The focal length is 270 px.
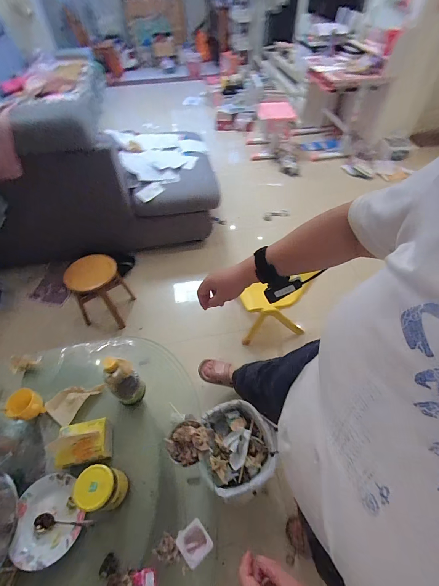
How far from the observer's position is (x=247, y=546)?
90.6 centimetres

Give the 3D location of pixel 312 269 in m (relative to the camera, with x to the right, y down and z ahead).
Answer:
(0.157, -0.040, 0.459)

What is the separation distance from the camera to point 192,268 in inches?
72.69

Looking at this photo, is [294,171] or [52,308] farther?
[294,171]

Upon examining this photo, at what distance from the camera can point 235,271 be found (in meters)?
0.503

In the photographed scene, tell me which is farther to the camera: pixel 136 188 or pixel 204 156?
pixel 204 156

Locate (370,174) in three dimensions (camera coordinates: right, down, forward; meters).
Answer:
(1.307, -1.027, 2.345)

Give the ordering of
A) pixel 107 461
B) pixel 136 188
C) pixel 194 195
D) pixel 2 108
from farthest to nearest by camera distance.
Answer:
pixel 194 195 > pixel 136 188 > pixel 2 108 > pixel 107 461

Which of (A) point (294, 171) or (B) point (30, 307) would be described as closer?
(B) point (30, 307)

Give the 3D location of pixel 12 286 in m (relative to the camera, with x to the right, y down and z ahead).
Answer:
(-1.123, -0.034, 1.472)

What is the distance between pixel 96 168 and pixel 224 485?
55.58 inches

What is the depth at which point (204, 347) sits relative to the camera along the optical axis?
4.646 ft

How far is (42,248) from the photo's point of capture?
152.8 cm

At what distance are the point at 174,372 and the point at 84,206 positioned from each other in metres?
0.988

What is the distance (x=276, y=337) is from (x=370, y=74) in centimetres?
204.5

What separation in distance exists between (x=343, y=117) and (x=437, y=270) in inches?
106.87

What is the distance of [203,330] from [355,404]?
1.263m

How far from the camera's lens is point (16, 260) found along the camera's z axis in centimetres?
149.7

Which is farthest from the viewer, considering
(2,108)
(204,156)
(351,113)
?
(351,113)

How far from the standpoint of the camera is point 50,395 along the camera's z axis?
0.930 meters

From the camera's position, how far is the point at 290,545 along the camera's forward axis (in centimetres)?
91.7

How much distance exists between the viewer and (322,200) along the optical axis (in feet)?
7.614

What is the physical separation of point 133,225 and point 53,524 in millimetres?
1347
